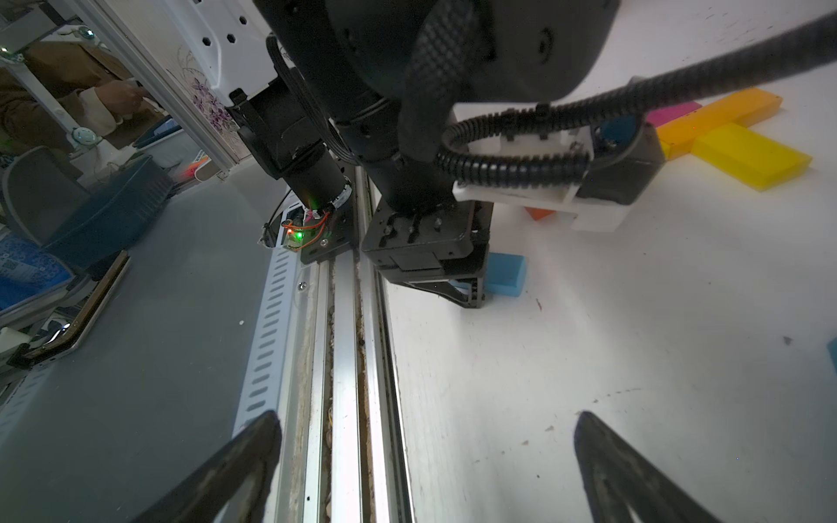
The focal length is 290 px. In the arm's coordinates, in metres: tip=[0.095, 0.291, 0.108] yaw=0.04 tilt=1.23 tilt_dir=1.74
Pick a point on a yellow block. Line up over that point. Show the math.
Yellow block: pixel (754, 158)
Spot straight below the gripper: (480, 480)
Gap right in the picture ≈ 0.228 m
Gap up in the picture ≈ 0.171 m
Picture right, in the arm's axes = (cos(yaw), sin(yaw)) = (cos(0.04), sin(0.04)) = (0.999, 0.040)
Picture up, in the arm's axes = (-sin(yaw), cos(yaw)) = (-0.040, 0.999)
Move = gap right * picture right + gap up * picture up = 0.228 * (0.999, 0.040) + 0.171 * (-0.040, 0.999) = (0.221, 0.180) m
Goal = tip + move = (0.095, 0.291) + (0.221, 0.180) = (0.316, 0.471) m
Length of the move = sqrt(0.221^2 + 0.180^2) = 0.285 m
Lined up before moving (within 0.02 m)? 0.285 >= 0.02, so no
